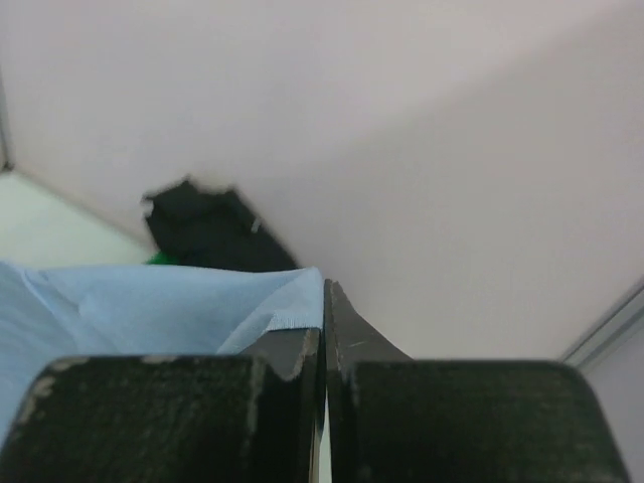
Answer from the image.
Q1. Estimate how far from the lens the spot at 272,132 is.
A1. 608mm.

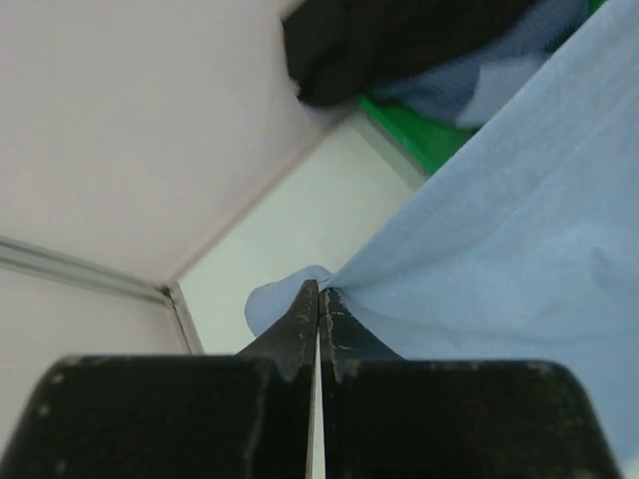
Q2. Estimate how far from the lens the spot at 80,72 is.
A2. 437mm.

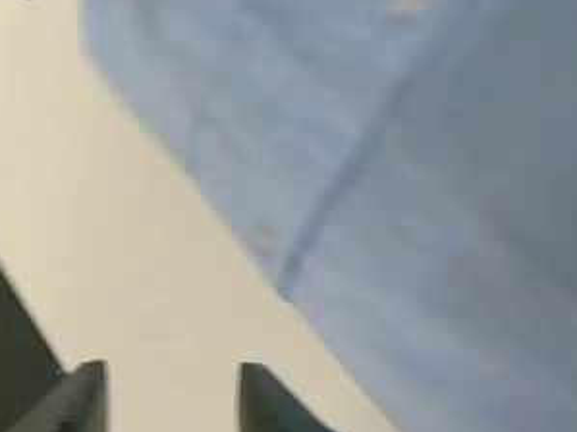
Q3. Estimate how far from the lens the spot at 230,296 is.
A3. 307mm.

